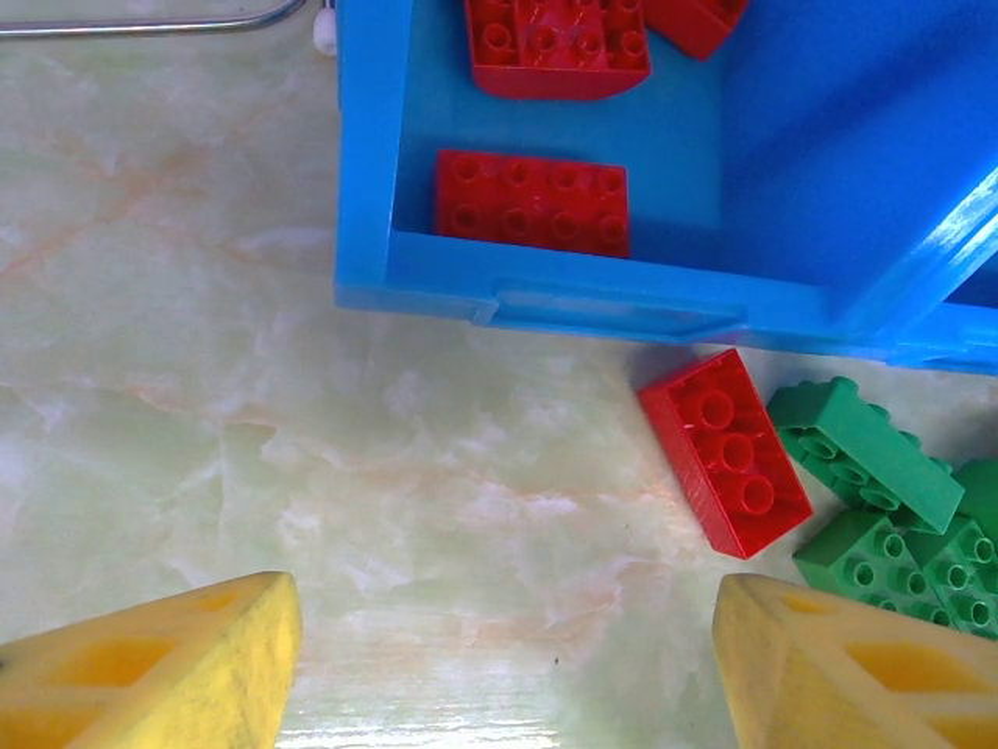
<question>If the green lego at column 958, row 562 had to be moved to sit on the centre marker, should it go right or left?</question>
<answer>left</answer>
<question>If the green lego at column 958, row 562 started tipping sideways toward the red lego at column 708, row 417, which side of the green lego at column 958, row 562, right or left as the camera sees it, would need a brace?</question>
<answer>left</answer>
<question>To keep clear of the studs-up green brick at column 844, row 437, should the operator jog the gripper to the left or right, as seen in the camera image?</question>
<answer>left</answer>
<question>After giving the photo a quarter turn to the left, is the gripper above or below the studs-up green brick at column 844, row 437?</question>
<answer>below</answer>
